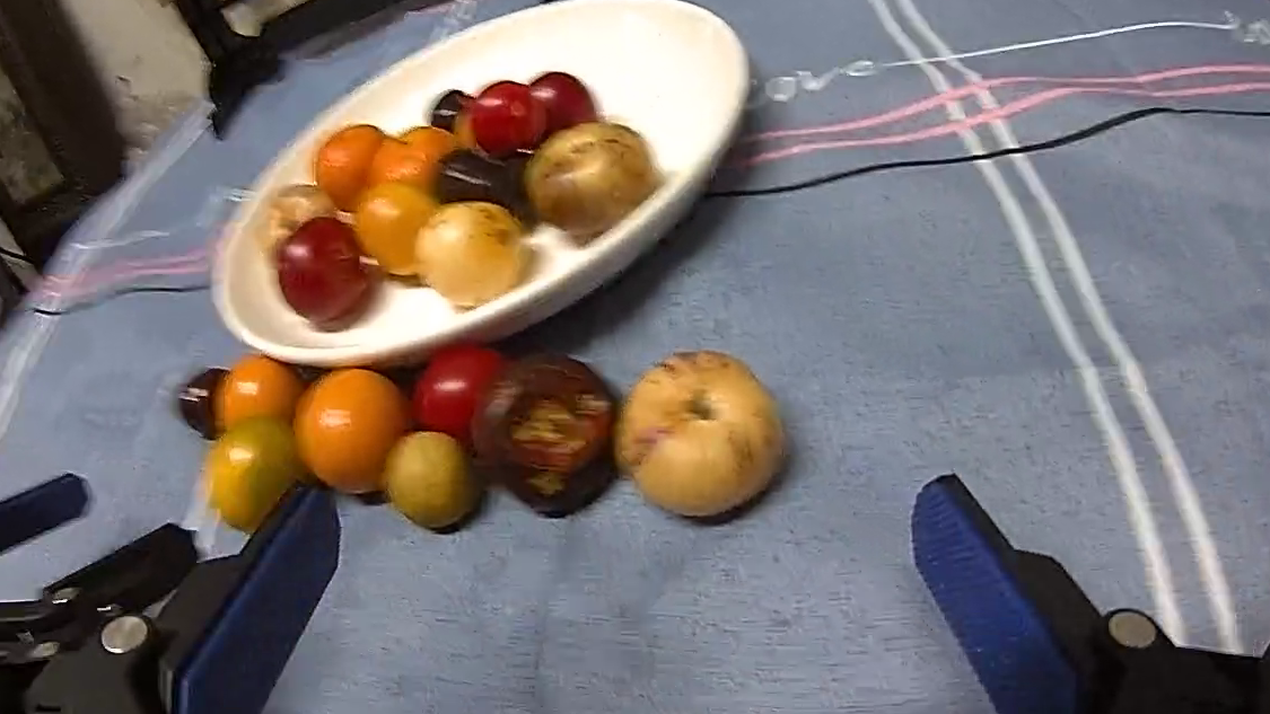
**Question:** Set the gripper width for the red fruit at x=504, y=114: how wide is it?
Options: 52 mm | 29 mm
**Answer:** 29 mm

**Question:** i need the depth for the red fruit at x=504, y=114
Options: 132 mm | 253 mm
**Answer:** 253 mm

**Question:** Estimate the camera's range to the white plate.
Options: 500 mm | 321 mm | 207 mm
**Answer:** 321 mm

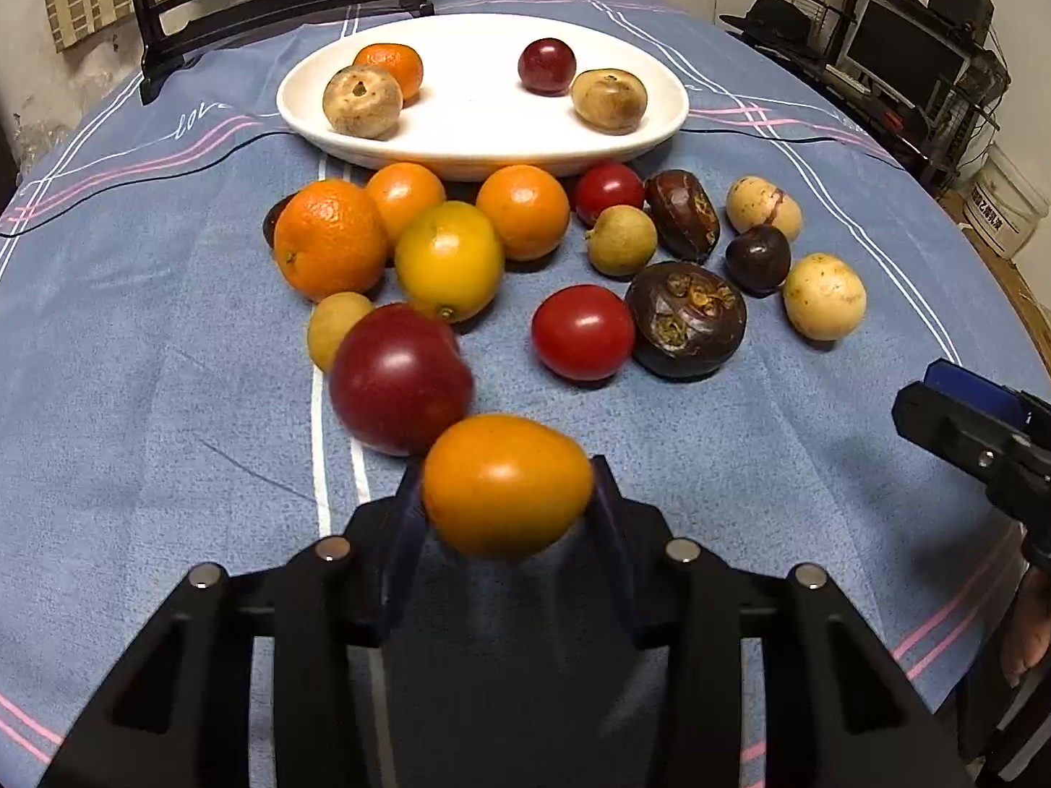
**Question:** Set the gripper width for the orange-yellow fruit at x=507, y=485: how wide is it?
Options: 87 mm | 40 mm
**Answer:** 40 mm

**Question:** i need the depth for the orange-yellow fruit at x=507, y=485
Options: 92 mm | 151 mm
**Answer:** 92 mm

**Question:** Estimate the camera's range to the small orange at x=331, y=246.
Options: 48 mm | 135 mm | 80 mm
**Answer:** 135 mm

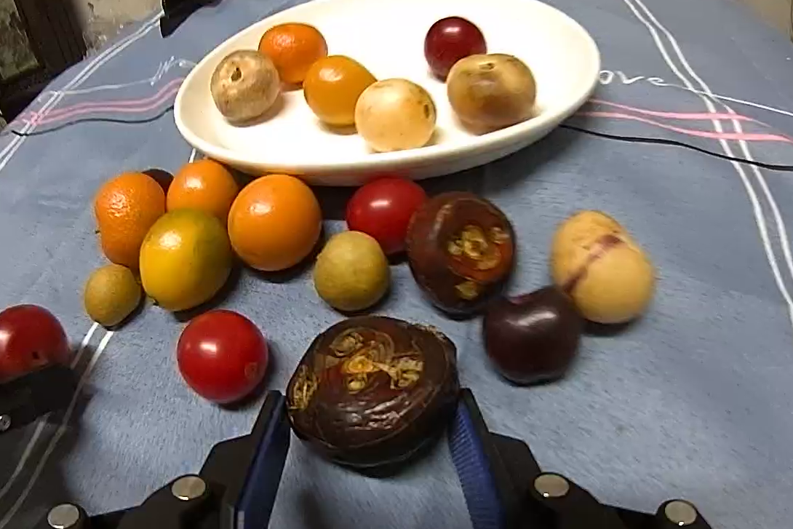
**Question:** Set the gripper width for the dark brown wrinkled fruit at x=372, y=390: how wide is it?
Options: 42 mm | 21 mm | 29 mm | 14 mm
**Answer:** 42 mm

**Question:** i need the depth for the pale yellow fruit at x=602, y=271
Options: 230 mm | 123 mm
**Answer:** 123 mm

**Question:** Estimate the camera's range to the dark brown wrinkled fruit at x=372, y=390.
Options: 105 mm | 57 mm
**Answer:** 105 mm

